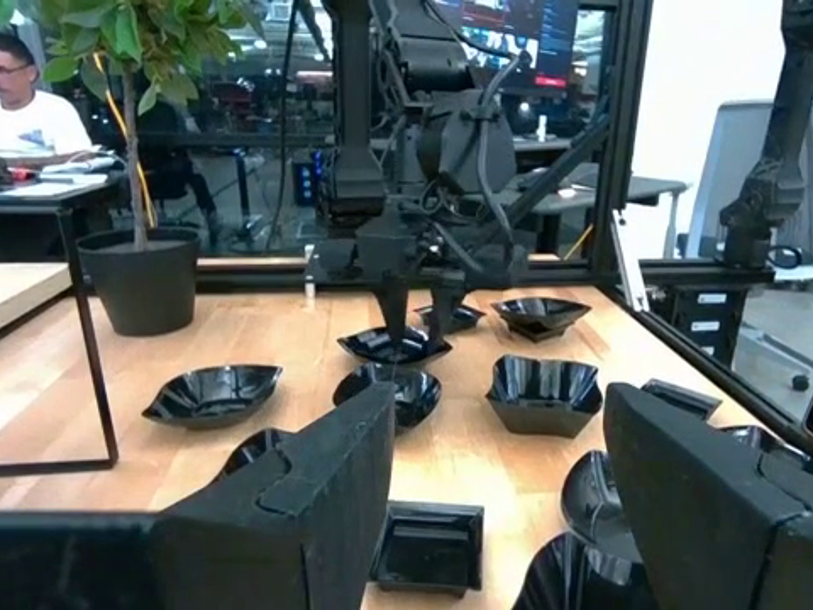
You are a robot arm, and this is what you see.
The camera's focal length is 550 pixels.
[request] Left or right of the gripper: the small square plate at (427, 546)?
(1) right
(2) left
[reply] 2
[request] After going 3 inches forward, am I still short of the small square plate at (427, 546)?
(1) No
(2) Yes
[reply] 2
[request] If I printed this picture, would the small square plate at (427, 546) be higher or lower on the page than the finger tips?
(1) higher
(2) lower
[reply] 2
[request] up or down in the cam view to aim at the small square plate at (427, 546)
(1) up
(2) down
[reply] 2
